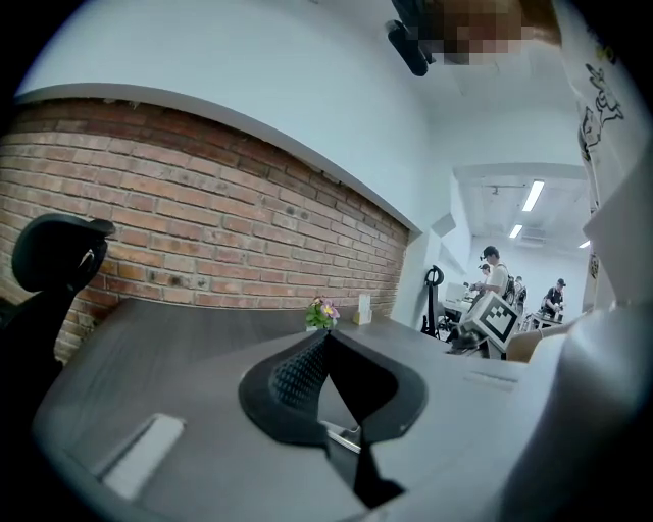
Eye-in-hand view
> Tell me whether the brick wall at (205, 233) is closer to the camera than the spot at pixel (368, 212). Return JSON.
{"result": true}
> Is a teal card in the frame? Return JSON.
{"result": false}
